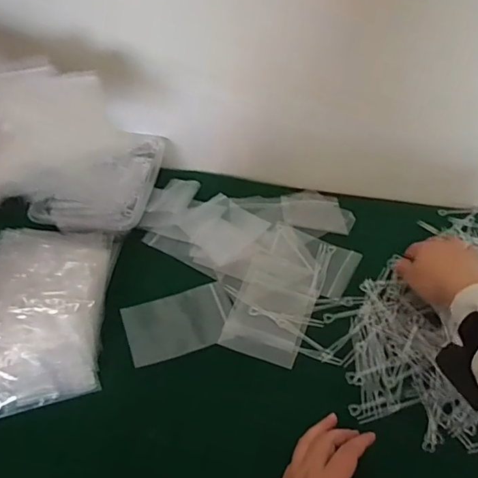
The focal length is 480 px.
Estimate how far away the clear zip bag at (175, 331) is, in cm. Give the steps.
Opposite edges: (126, 337), (231, 305)
Physical size ≈ 12.3 cm
Apparent size = √((231 − 126)² + (337 − 305)²) = 110 px
Distance = focal length × physical size ÷ apparent size = 480 × 12.3 ÷ 110 = 53.7 cm
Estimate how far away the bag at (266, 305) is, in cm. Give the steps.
Opposite edges: (277, 258), (244, 355)
Physical size ≈ 11.8 cm
Apparent size = √((277 − 244)² + (355 − 258)²) = 102 px
Distance = focal length × physical size ÷ apparent size = 480 × 11.8 ÷ 102 = 55.5 cm
